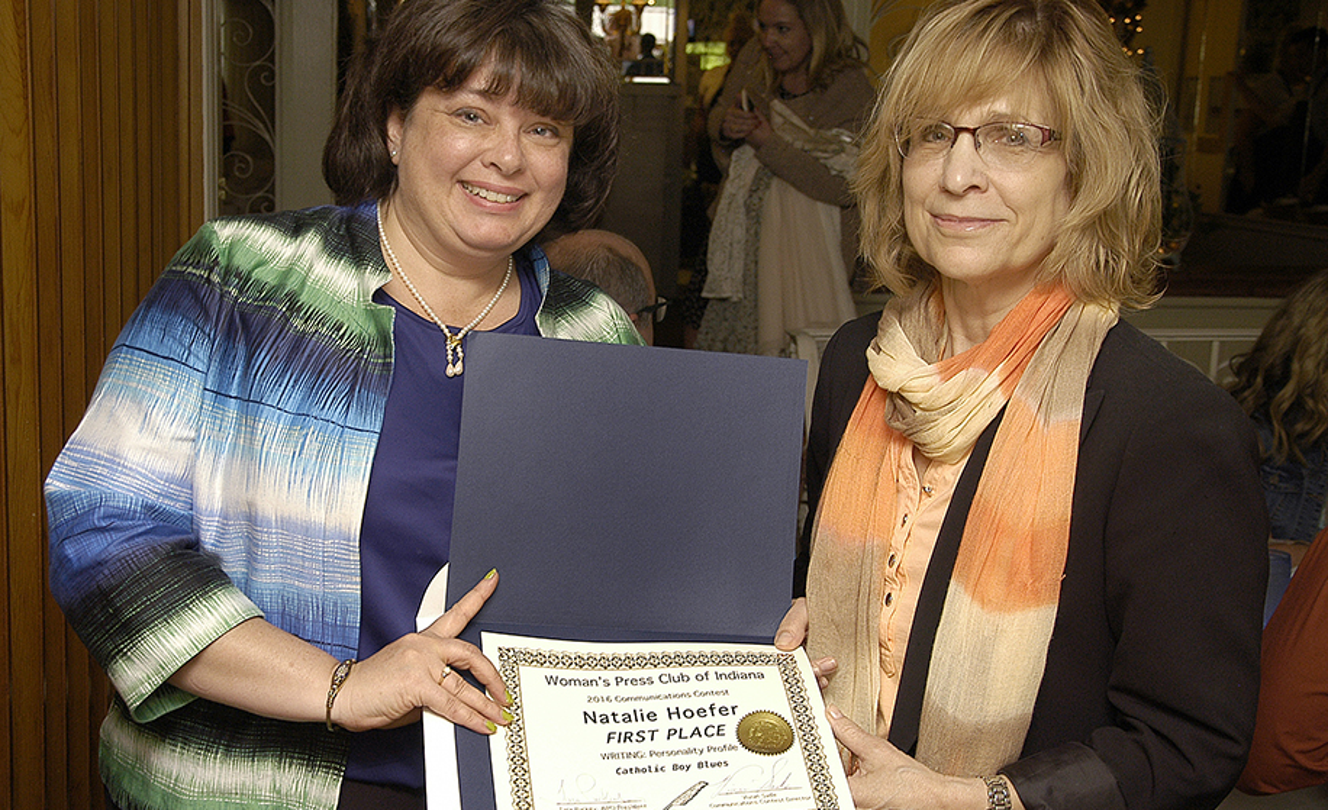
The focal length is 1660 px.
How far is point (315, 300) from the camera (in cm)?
139.2
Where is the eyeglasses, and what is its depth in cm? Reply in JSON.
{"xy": [985, 141], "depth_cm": 135.6}
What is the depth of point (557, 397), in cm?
126.5
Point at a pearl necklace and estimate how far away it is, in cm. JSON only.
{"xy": [429, 310], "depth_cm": 145.8}
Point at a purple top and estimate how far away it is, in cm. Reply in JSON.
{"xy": [412, 513], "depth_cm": 137.3}
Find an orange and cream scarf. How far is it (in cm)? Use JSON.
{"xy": [995, 520], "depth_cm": 133.6}
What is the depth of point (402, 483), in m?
1.372
